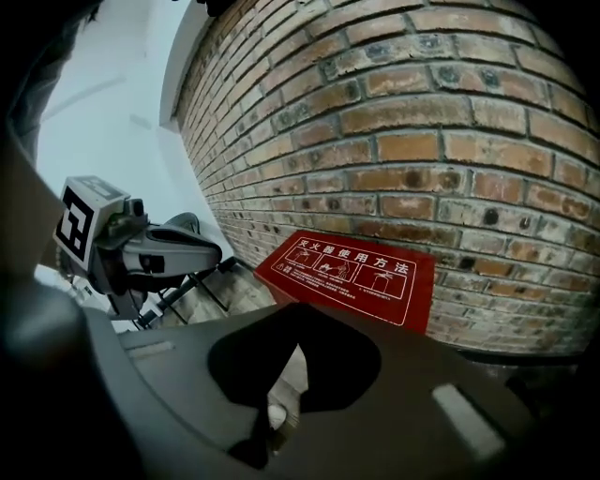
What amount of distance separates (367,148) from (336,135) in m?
0.072

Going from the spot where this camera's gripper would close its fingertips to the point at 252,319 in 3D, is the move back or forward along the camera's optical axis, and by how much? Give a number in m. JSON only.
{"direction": "back", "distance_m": 0.036}

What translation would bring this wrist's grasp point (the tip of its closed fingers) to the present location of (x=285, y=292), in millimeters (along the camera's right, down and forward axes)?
(-21, 59, 154)

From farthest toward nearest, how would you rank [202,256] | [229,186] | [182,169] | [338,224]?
[182,169] → [229,186] → [338,224] → [202,256]

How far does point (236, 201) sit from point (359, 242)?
24.88 inches

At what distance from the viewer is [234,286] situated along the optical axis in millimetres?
1075

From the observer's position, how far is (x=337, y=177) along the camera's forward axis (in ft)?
1.024

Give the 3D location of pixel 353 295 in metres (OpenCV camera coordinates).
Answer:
(0.087, 0.100, 0.209)

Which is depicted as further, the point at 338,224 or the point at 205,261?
the point at 338,224

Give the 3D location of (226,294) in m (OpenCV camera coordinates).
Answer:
(-0.591, 0.489, 1.010)

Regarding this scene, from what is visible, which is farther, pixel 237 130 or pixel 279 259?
pixel 237 130

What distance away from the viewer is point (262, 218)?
0.619 meters

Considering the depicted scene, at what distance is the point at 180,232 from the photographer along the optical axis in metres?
0.163

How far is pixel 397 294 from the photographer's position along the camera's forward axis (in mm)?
183

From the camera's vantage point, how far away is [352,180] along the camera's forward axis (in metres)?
0.292

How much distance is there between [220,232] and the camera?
3.974 feet

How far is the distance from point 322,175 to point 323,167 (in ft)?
0.070

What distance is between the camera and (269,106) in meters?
0.302

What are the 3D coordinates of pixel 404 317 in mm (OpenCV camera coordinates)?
(145, 116, 153)

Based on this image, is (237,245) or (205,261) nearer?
(205,261)

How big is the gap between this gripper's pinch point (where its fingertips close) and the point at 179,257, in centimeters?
11.6

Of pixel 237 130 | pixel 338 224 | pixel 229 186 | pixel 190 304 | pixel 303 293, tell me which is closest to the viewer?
pixel 303 293

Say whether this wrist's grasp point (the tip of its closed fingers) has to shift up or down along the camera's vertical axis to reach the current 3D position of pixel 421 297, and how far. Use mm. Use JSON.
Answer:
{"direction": "down", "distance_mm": 43}

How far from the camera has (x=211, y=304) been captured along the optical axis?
3.110 ft

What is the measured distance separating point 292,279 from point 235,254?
1.186 metres

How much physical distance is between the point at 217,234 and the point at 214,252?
4.078 feet

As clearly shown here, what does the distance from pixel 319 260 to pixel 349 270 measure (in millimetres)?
72
